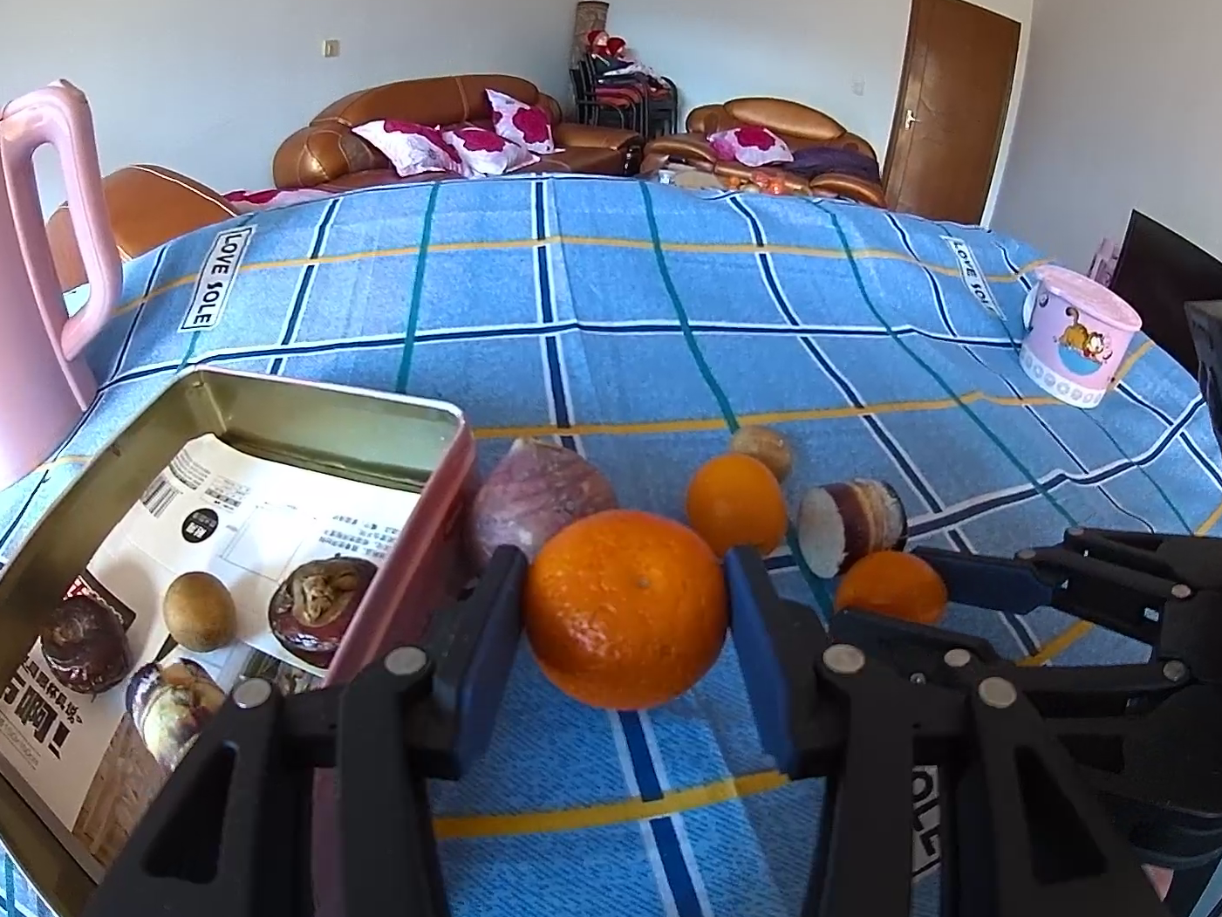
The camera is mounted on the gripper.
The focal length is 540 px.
[request] how wide would u say the large orange located at (x=628, y=591) is
[reply] I'd estimate 42 mm.
